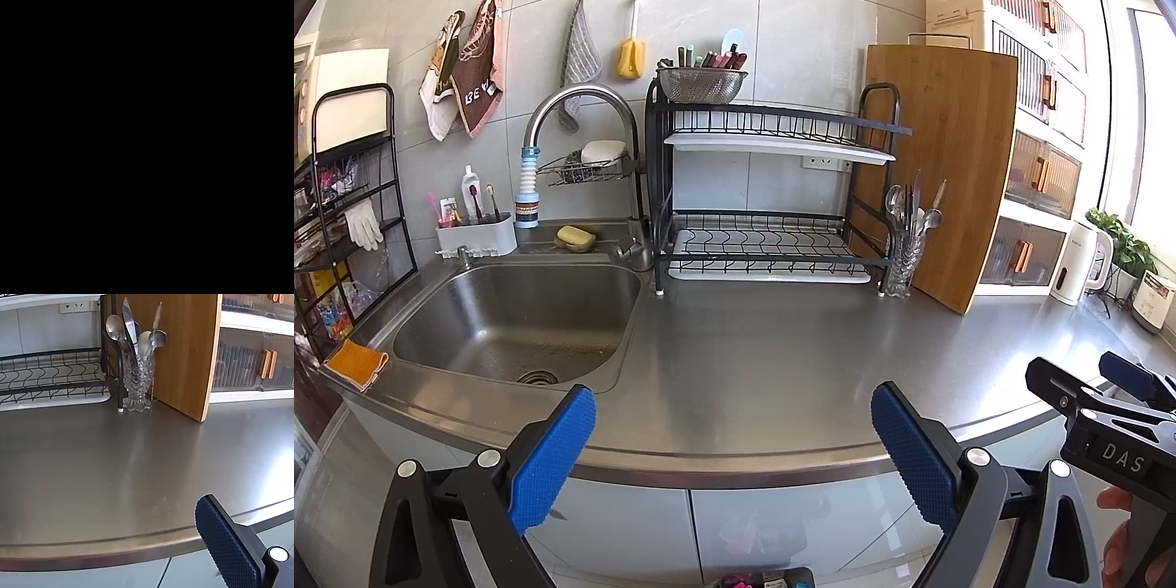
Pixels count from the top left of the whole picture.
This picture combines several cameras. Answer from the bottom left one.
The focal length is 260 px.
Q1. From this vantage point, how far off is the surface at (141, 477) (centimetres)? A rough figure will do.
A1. 41 cm

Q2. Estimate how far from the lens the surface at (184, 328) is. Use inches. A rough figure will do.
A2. 19 in

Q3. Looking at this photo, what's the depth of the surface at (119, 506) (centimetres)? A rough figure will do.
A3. 35 cm

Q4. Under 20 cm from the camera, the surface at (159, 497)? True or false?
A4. False

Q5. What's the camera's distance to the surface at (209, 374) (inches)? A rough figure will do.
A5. 19 in

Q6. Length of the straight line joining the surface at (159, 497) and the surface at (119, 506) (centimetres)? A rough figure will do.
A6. 6 cm

